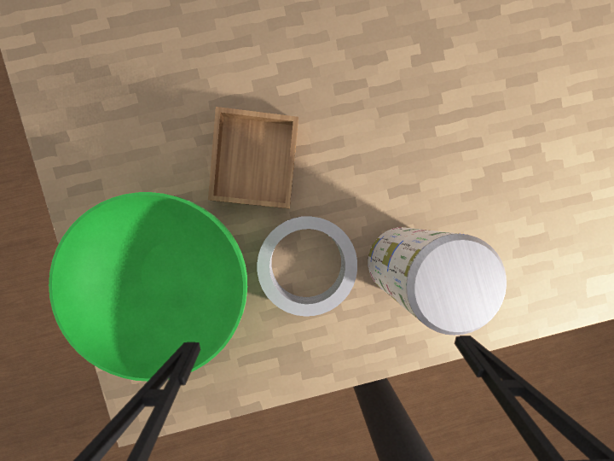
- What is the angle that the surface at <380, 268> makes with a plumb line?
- 0°.
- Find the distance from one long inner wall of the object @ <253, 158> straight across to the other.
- 3 in.
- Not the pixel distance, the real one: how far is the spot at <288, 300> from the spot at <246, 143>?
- 6 in.
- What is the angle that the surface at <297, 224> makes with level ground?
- 0°.
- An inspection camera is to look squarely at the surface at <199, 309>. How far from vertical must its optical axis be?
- 27°.
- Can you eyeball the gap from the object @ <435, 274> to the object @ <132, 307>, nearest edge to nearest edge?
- 5 in.
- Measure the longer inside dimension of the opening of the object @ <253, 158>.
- 3 in.
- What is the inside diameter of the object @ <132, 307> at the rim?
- 6 in.
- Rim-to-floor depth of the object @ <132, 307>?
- 2 in.
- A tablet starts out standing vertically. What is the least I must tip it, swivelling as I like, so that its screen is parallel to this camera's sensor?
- 86°.
